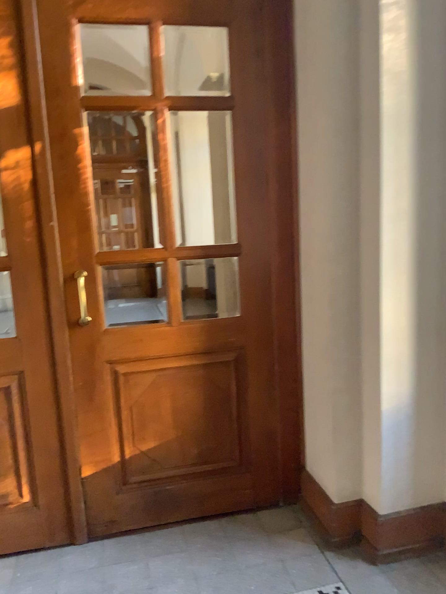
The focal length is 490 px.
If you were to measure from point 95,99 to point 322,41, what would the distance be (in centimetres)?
105

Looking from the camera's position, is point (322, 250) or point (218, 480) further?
point (218, 480)

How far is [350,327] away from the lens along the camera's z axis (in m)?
2.22

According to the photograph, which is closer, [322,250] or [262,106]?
[322,250]

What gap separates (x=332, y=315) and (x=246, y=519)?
1.21 meters

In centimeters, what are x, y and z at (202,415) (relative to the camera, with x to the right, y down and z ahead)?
(-10, 65, 256)

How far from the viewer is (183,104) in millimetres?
2305

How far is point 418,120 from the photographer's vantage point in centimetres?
202

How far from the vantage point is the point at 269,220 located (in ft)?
8.08

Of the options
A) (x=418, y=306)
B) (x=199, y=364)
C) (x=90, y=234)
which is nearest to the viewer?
(x=418, y=306)

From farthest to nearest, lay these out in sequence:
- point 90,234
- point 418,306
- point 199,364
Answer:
point 199,364, point 90,234, point 418,306

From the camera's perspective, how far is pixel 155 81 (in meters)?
2.25

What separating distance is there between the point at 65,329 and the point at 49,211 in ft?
1.80

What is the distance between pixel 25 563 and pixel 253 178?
2131 mm

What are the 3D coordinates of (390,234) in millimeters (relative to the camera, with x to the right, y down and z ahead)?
(700, -234, 2049)

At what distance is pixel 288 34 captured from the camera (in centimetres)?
233

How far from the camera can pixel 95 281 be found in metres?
2.34

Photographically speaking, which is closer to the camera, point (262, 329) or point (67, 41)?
point (67, 41)

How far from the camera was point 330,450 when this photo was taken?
235 centimetres

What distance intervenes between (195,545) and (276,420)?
730 mm

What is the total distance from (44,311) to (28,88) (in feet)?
3.22

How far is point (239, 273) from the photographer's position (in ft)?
8.15

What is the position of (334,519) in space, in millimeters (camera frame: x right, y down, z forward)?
(543, 1108, 2379)
